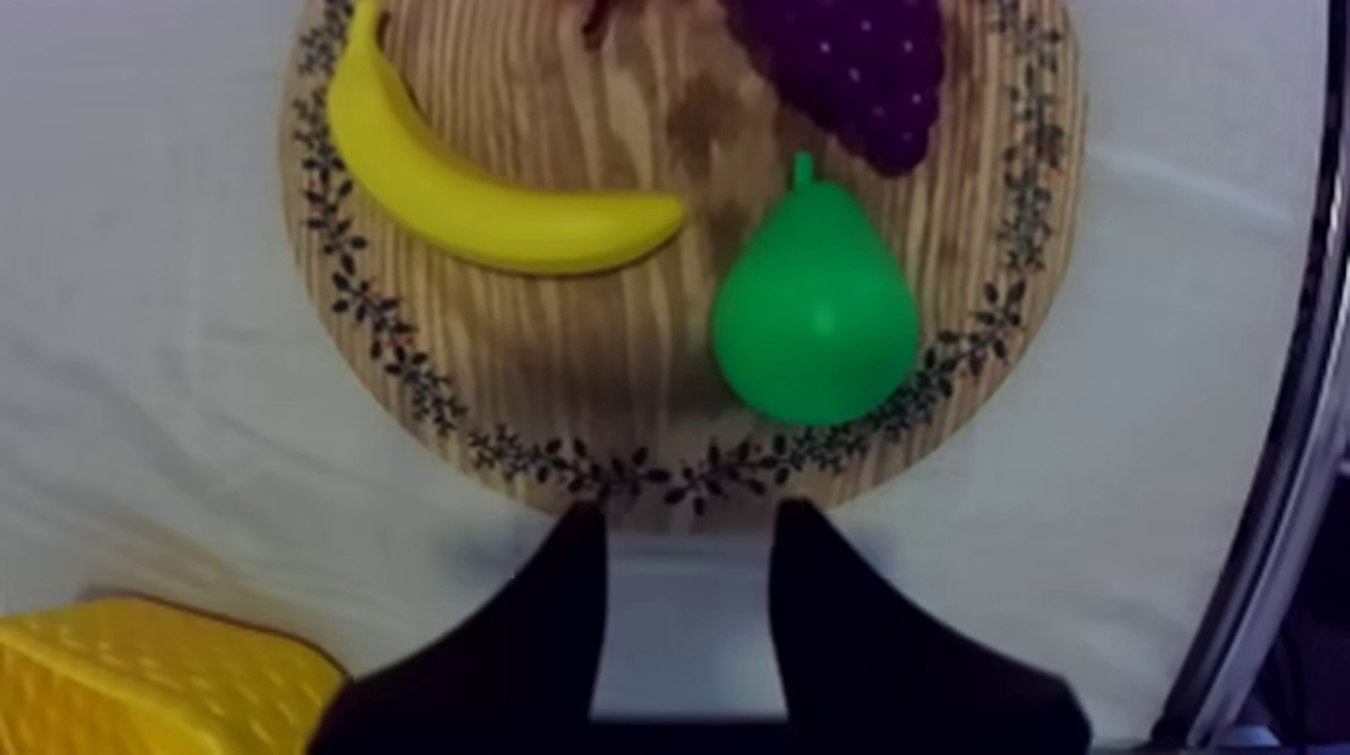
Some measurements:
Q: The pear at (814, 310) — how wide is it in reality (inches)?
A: 2.8 inches.
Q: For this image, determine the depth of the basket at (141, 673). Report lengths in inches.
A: 10.6 inches.
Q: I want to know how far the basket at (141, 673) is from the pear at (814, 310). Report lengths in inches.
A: 12.8 inches.
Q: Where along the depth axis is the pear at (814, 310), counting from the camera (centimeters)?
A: 24.7 centimeters.
